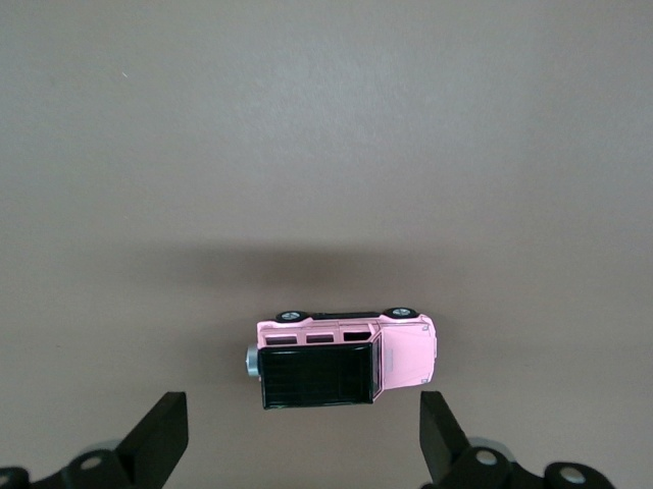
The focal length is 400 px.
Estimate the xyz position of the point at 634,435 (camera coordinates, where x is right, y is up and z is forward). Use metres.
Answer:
(0.247, -0.152, 0.319)

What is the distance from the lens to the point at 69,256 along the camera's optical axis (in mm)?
275

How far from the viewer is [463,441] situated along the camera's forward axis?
0.115m

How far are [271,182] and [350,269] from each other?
0.083m

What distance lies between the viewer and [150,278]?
28.0 cm

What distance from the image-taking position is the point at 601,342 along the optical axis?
0.304 meters

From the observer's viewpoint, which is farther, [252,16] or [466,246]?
[466,246]

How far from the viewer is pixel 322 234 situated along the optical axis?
0.920 feet

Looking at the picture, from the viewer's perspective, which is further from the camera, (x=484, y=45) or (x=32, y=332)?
(x=32, y=332)

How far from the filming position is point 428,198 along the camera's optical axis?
279mm

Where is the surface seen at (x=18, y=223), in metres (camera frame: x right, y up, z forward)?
(-0.214, 0.017, 0.270)

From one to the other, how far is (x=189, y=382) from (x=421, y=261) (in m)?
0.195

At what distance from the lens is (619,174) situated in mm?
281

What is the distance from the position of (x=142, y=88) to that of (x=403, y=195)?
0.189 m

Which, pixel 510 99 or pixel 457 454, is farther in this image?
pixel 510 99

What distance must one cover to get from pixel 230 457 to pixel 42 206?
23.0cm

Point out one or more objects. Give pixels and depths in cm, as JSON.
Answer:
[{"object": "pink jeep toy", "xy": [344, 355], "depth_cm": 24.7}]

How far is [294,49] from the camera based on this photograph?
0.845 feet
